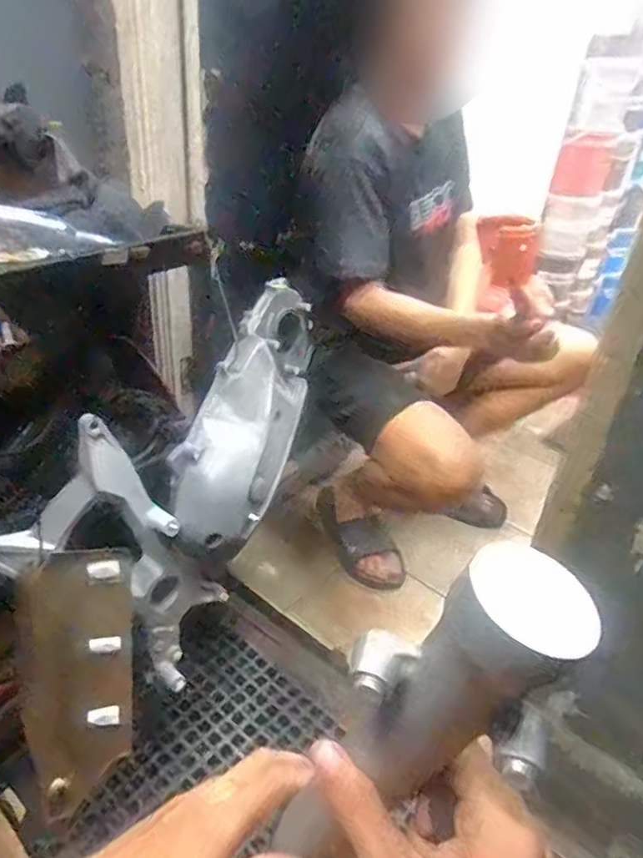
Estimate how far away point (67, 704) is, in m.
0.724
